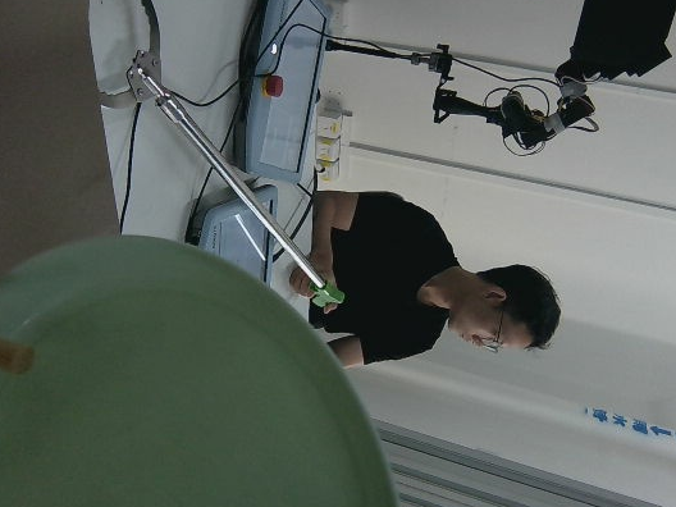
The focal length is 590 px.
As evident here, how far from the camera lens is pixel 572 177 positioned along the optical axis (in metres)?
2.27

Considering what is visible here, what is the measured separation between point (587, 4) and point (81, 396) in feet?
2.80

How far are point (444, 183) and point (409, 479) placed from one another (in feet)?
6.86

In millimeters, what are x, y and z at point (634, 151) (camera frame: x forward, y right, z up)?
(2140, 1087, 373)

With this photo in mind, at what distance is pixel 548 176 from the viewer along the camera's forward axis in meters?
2.30

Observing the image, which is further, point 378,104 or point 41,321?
point 378,104

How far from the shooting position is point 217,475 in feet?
0.70

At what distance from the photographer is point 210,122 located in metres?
0.78

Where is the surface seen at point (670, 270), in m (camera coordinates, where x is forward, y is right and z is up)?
(2.303, 1.314, -0.069)

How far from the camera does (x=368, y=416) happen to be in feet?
0.68

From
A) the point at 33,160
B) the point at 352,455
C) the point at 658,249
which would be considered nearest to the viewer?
the point at 352,455

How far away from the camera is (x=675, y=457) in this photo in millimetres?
2309

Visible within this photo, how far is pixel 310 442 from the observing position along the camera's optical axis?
0.21 meters

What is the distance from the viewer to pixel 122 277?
21.8cm

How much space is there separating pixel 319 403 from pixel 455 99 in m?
1.02

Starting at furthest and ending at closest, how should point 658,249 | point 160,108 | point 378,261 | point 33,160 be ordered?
point 658,249, point 378,261, point 160,108, point 33,160

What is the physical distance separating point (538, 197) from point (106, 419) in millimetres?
2320

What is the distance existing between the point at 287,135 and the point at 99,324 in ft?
2.50

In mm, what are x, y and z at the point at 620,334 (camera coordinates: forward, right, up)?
(2512, 1213, -350)

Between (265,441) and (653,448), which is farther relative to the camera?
(653,448)

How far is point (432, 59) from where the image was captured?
43.65 inches

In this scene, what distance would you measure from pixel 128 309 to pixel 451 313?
4.639ft

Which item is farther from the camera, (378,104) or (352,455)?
(378,104)
